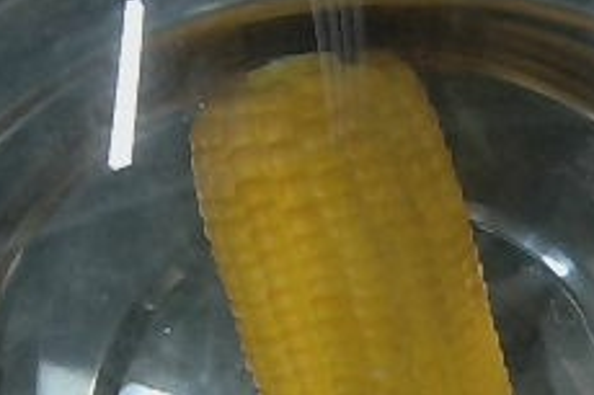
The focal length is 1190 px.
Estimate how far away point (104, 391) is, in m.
0.282
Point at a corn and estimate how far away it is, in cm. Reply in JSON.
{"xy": [331, 205], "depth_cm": 22.3}
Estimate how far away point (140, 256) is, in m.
0.269
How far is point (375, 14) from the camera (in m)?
0.206
